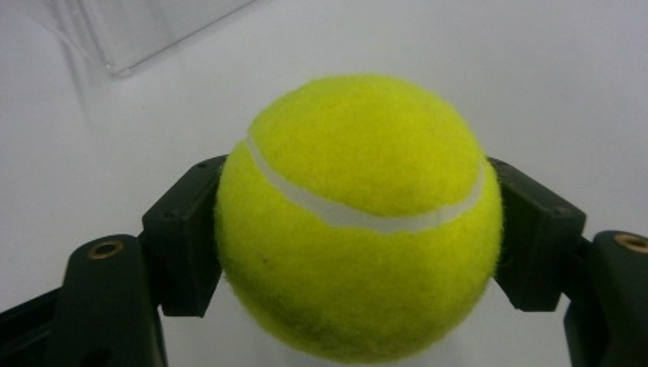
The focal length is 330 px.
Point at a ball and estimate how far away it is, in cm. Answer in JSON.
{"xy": [358, 210], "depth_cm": 6.1}
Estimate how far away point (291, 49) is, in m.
0.205
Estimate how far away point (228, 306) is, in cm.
17.4
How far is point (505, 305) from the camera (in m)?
0.160
